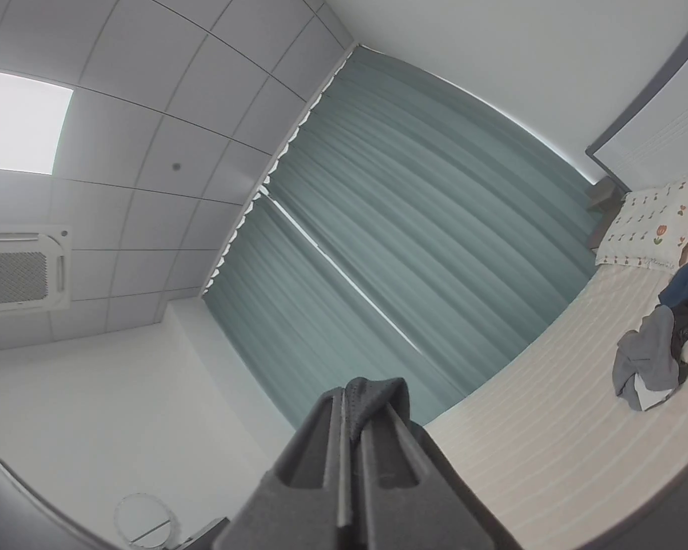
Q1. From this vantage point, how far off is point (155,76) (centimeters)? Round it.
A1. Somewhere near 108 centimeters.

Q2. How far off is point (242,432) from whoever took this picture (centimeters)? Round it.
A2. Roughly 223 centimeters from the viewpoint.

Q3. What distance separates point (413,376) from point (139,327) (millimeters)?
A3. Approximately 3027 millimeters.

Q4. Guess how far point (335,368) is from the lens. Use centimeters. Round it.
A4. I'd estimate 223 centimeters.

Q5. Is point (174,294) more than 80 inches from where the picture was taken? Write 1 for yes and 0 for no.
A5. 1

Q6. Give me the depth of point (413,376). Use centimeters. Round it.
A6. I'd say 190 centimeters.

